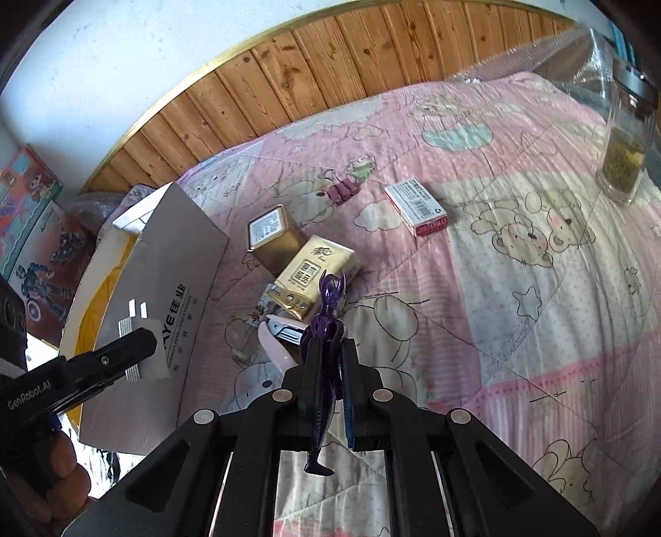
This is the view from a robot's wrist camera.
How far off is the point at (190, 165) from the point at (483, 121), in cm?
~68.3 cm

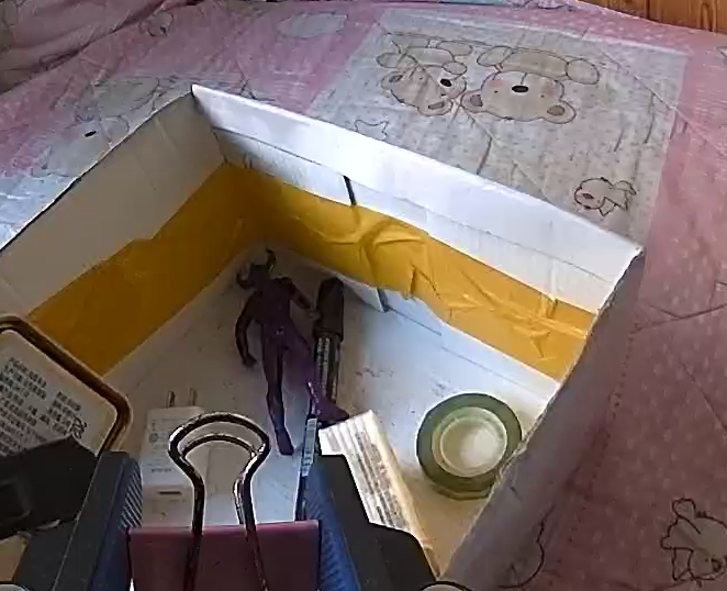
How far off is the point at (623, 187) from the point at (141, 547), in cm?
~34.5 cm

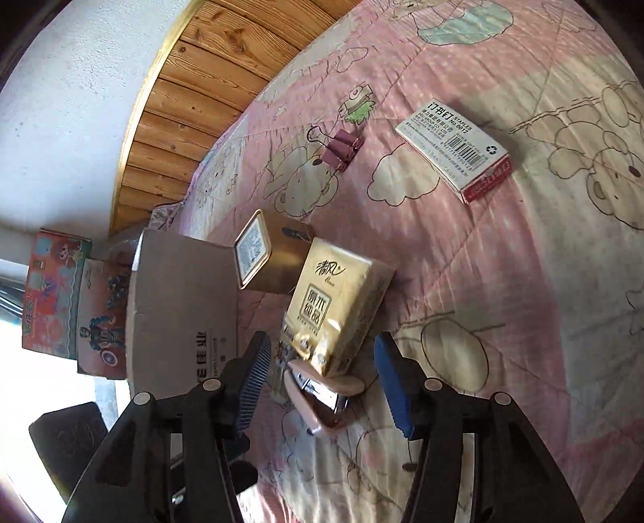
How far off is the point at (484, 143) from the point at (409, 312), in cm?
~10.2 cm

